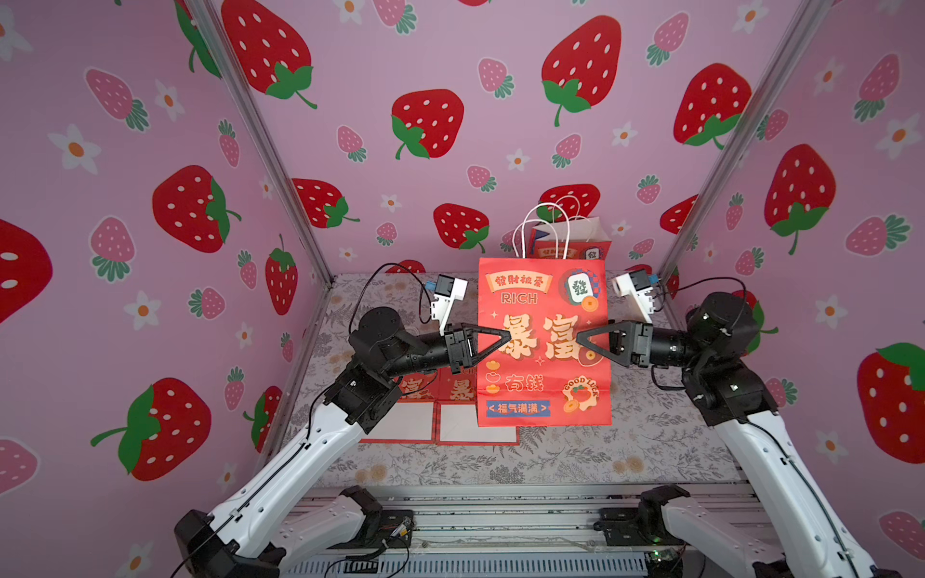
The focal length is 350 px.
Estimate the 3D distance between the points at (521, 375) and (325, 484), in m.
0.585
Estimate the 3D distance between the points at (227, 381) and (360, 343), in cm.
52.8
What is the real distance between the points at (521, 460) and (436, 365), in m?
0.450
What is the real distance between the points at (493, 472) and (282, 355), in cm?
67.0
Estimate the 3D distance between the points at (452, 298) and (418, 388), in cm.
51.2
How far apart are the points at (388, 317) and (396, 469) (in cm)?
52.1
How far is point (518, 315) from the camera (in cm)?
56.6
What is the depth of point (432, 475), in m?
0.829
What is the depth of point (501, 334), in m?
0.556
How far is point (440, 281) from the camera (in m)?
0.531
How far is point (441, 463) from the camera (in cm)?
84.6
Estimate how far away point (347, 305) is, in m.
1.163
